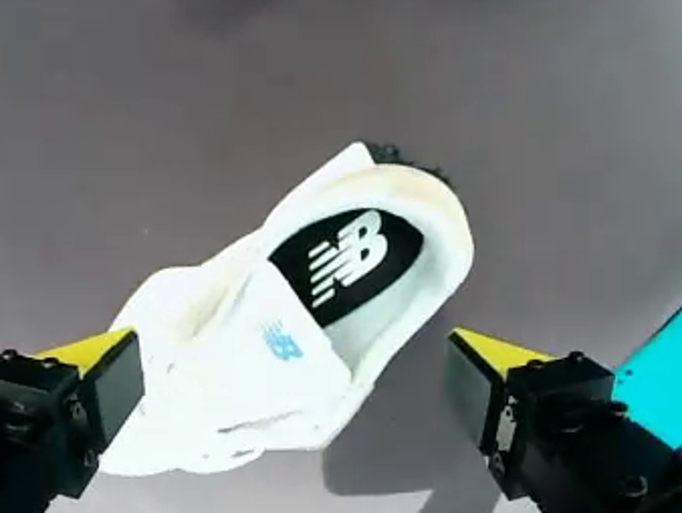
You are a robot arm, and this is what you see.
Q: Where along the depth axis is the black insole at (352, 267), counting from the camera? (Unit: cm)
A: 24.0 cm
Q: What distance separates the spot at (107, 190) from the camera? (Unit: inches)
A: 10.0 in
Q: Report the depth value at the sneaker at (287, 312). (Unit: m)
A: 0.181 m
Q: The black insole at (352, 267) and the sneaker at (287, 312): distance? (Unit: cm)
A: 6.8 cm
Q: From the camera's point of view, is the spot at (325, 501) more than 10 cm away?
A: yes
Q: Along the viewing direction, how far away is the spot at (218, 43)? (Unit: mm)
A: 244 mm
